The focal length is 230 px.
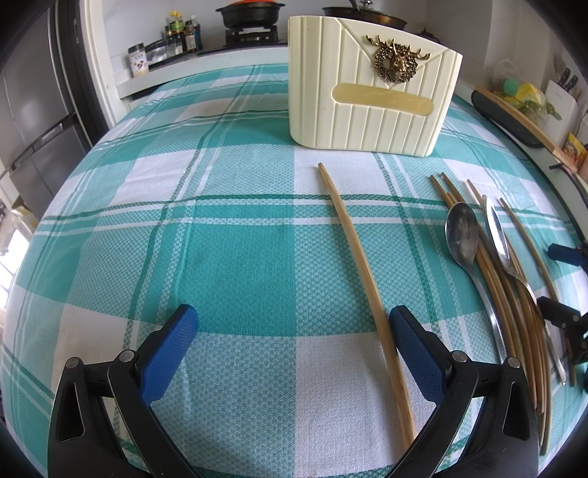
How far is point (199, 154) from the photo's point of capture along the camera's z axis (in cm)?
19.9

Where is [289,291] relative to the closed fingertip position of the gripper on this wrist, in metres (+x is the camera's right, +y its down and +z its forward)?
(-0.001, -0.009, -0.011)

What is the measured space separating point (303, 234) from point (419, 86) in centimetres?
16.4

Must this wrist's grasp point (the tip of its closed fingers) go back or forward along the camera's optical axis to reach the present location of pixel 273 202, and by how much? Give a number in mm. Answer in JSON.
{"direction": "forward", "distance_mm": 27}

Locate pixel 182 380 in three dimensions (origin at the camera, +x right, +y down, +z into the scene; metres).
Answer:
(-0.055, 0.068, 0.088)

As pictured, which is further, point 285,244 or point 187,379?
point 285,244

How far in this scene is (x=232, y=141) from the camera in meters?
0.211

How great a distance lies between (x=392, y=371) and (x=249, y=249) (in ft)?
0.345

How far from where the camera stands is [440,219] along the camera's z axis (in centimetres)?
15.0

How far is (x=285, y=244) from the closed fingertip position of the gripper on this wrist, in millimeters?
35

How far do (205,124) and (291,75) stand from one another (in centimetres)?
14.1

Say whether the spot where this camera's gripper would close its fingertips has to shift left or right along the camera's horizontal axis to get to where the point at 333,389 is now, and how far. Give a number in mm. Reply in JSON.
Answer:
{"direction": "right", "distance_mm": 19}

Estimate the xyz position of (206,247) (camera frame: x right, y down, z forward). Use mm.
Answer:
(-53, 3, 135)

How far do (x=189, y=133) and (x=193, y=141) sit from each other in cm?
2.8

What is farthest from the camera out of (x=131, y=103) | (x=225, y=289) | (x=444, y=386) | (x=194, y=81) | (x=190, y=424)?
(x=131, y=103)

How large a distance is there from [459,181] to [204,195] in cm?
24.3

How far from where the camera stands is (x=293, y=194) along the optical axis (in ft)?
0.535

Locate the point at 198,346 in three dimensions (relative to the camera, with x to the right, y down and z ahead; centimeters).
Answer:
(-4.7, 5.2, 10.0)

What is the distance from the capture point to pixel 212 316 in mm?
110

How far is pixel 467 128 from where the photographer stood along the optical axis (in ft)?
0.942

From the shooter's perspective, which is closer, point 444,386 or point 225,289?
point 444,386

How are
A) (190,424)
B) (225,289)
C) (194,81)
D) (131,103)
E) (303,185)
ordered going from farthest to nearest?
(131,103)
(194,81)
(303,185)
(225,289)
(190,424)

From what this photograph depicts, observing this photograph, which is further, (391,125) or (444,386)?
(391,125)

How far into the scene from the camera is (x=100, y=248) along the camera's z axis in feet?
0.437

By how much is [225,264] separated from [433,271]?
0.130m

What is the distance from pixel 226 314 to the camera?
0.364ft

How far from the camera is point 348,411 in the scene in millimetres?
82
